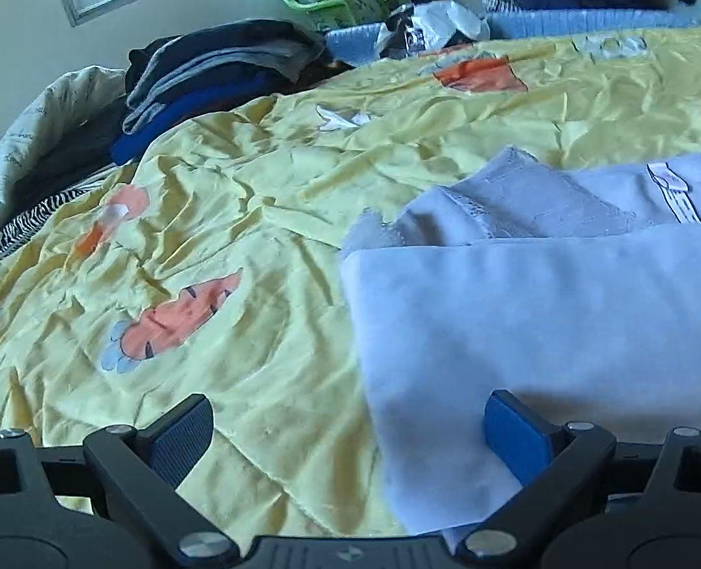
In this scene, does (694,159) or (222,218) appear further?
(222,218)

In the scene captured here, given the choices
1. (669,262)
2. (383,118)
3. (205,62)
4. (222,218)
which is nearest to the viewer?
(669,262)

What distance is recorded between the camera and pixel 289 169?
0.37 meters

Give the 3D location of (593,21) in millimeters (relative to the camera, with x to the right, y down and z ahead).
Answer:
(362, -392, 583)

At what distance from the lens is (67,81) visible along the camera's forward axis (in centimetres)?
86.3

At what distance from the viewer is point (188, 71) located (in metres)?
0.57

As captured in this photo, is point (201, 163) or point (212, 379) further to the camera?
point (201, 163)

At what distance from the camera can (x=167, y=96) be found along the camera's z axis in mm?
592

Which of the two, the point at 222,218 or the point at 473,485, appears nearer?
the point at 473,485

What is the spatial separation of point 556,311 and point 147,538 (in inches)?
6.37

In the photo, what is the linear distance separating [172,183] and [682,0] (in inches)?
64.45

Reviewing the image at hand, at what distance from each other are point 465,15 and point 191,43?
16.59 inches

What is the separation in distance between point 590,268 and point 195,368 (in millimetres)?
188

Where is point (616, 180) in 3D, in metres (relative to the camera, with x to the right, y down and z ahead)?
(0.153, -0.060, 0.247)

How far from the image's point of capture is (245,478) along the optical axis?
16.9cm

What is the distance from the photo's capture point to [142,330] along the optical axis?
26.5 centimetres

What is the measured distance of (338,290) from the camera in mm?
245

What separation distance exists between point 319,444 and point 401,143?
0.863 ft

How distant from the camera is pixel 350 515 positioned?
5.81 inches

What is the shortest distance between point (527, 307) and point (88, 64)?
201.6cm

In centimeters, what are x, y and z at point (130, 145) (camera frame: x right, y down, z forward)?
(-31.7, -20.0, 63.3)

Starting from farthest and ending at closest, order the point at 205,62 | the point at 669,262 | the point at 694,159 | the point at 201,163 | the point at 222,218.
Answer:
the point at 205,62
the point at 201,163
the point at 222,218
the point at 694,159
the point at 669,262

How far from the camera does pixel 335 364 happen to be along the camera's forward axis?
20.5 centimetres
